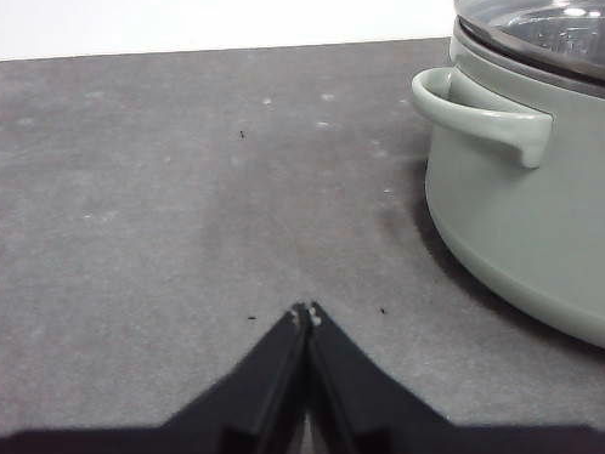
Query: Please verify whether the lens is less than 10 centimeters from the steamer at (565, 197). Yes or no?
Result: no
Query: Please verify whether the lens is less than 30 centimeters from the surface at (133, 66). Yes or no?
Result: no
Query: Please verify whether the lens is less than 30 centimeters from the surface at (79, 77). Yes or no?
Result: no
Query: Please verify whether the lens is less than 50 centimeters from the surface at (137, 264). Yes or no?
Result: yes
Query: Please verify whether the lens is less than 9 centimeters from the surface at (236, 431). Yes or no?
Result: yes
Query: Please verify whether the lens is less than 10 centimeters from the surface at (527, 213). Yes or no?
Result: no
